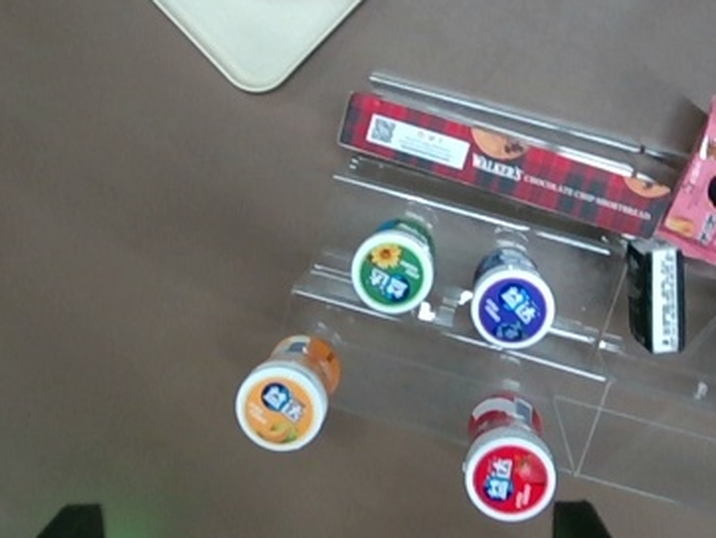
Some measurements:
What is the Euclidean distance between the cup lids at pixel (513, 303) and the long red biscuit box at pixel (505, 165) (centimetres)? Best guess: 10.5 cm.
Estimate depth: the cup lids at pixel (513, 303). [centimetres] The cup lids at pixel (513, 303) sits about 49.9 cm away.
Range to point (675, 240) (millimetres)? It's about 589 mm away.
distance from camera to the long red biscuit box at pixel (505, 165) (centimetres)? Looks like 54.0 cm.
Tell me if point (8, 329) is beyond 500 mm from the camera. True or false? True
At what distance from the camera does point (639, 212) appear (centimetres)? Around 53.5 cm.
